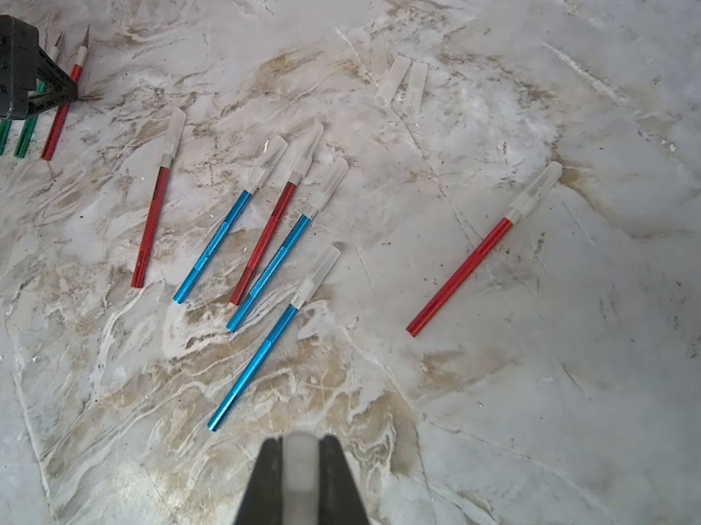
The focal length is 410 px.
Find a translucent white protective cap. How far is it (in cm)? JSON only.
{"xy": [529, 197], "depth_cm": 27.1}
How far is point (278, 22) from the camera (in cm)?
37.0
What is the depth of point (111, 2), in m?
0.429
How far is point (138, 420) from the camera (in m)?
0.296
